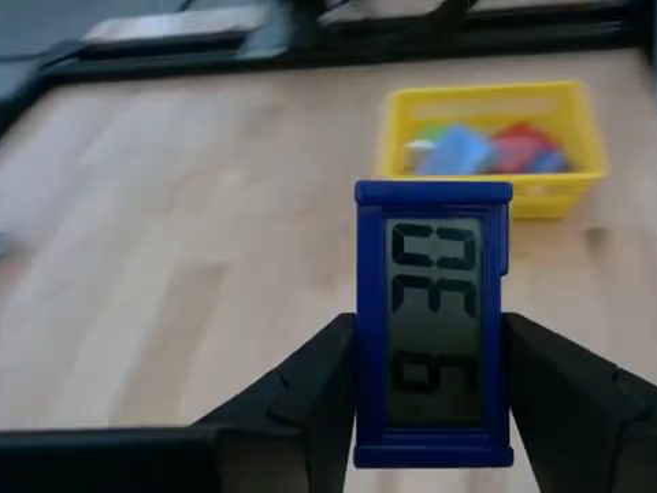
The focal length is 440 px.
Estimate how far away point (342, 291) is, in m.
0.331
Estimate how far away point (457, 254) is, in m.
0.098
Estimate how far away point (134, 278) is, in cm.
36.3
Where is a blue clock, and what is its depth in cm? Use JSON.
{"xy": [433, 322], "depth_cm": 9.8}
